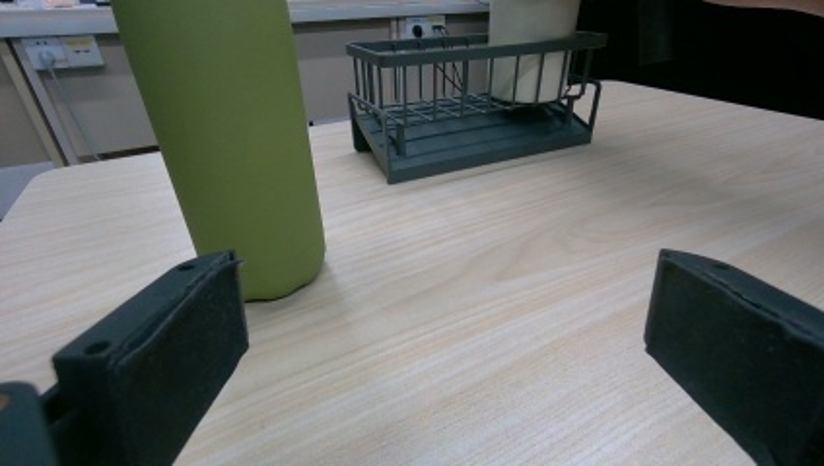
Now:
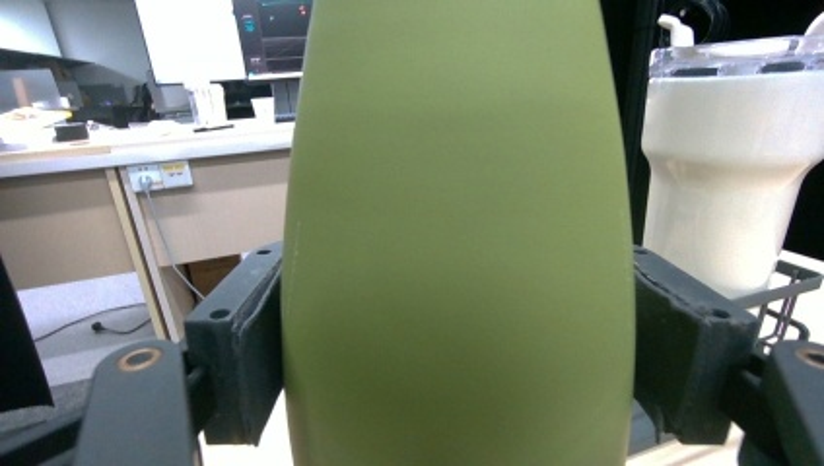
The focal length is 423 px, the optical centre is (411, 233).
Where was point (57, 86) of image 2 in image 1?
out of view
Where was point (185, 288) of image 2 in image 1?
hidden
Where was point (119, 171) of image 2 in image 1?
[12, 45]
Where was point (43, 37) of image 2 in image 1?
out of view
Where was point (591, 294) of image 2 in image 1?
out of view
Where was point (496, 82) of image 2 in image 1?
out of view
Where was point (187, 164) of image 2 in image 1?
[94, 40]
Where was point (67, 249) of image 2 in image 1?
out of view
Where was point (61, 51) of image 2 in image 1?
out of view
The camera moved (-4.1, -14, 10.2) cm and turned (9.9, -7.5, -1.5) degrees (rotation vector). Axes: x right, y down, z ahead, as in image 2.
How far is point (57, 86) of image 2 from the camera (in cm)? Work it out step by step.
Same point in image 1: out of view, so can't triangulate
Estimated depth ~ 376.3 cm
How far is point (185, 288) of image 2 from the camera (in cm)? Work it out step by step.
Same point in image 1: hidden, so can't triangulate
Estimated depth ~ 160.6 cm
